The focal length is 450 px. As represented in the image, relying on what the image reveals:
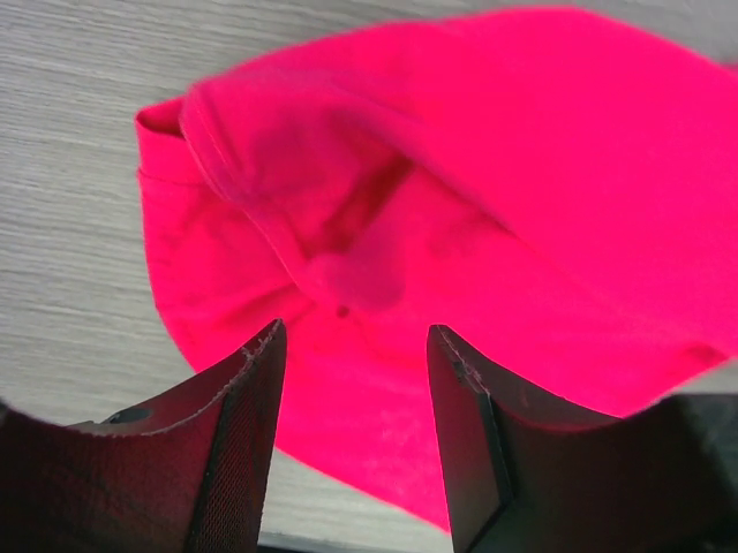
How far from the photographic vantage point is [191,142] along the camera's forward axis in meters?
0.141

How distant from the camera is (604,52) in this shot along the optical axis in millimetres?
171

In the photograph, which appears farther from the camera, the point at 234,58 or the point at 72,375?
the point at 72,375

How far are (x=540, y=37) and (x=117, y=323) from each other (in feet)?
0.745

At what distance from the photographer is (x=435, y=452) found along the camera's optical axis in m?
0.243

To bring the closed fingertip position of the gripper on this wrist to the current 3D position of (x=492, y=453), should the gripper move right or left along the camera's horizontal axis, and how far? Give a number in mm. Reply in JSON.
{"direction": "right", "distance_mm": 24}

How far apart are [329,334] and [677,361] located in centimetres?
17.6

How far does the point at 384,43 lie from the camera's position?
0.160 metres

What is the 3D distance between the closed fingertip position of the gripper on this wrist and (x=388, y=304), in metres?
0.053

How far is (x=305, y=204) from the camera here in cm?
16.6

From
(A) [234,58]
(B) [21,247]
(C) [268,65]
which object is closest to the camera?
(C) [268,65]

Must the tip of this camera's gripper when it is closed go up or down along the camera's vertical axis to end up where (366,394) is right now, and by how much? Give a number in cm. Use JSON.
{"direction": "down", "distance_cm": 4.1}

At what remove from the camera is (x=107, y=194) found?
0.678ft

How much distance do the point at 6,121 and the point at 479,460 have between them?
23.8cm

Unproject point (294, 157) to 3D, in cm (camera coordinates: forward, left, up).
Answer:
(15.0, 2.5, 4.0)

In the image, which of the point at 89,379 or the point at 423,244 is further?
the point at 89,379

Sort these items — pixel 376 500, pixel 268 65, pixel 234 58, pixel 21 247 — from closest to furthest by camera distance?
pixel 268 65 < pixel 234 58 < pixel 21 247 < pixel 376 500

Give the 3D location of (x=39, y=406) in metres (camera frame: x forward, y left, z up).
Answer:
(0.236, 0.174, -0.067)

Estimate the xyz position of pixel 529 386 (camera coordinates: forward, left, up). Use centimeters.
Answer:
(9.3, -3.3, -2.2)

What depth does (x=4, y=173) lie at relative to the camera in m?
0.204

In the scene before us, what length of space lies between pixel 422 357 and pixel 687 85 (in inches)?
6.26

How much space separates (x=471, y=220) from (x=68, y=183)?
182mm

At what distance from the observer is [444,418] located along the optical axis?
11.9cm

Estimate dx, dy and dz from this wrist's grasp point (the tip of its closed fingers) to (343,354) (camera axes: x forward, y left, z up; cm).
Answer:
(7.4, 1.0, -1.9)

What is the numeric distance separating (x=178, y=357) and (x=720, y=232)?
256 mm

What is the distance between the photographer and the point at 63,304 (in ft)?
0.724

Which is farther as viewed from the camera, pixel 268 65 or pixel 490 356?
pixel 490 356
